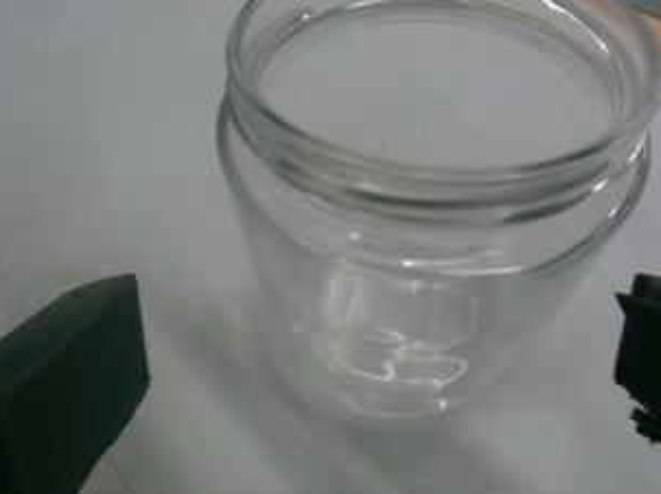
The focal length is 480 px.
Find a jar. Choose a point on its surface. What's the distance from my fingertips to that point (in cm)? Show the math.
Where the fingertips would meet: at (373, 289), depth ≈ 11.2 cm
Jar: at (434, 121), depth ≈ 23.2 cm
Ahead = object depth − fingertip depth = 23.2 − 11.2 = 12.0 cm
Right of the fingertips ≈ 3.9 cm
Down from the fingertips ≈ -7.5 cm
Distance = √(ahead² + right² + down²) = √(12.0² + 3.9² + (-7.5)²) = 14.7 cm
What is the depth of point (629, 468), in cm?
13.9
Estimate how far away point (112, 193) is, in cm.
21.1
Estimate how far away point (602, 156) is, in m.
0.209
